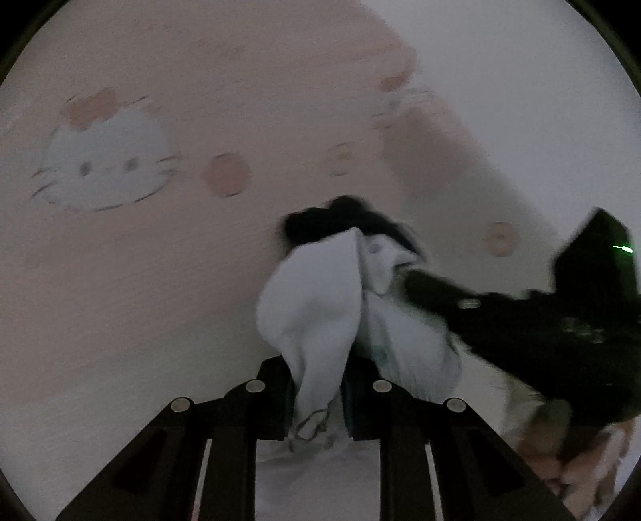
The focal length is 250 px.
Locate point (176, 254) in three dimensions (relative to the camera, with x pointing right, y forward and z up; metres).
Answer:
(-0.150, 0.228, 0.018)

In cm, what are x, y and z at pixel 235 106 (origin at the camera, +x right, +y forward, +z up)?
(-11.6, 27.2, 22.9)

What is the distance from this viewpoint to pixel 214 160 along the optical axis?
280 mm

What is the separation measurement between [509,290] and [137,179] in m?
0.551

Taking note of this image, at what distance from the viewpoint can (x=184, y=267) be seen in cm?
22.6

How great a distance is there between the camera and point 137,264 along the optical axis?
197mm

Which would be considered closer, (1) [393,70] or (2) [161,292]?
(2) [161,292]

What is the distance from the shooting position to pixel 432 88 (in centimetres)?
39.2

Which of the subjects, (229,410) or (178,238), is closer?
(229,410)

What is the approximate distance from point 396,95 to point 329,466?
0.623 metres

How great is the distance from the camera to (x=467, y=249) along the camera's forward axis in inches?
14.77

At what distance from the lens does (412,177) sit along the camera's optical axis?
1.443 feet

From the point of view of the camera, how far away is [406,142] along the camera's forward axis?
43.4 cm

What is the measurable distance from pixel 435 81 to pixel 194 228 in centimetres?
57.2

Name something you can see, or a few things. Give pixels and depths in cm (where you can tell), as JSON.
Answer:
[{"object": "white wall", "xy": [541, 100]}, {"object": "pink Hello Kitty bed sheet", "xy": [120, 281], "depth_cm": 17.9}]

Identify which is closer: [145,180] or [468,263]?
[145,180]

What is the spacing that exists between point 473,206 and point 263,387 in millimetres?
429

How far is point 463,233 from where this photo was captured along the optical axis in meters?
0.379
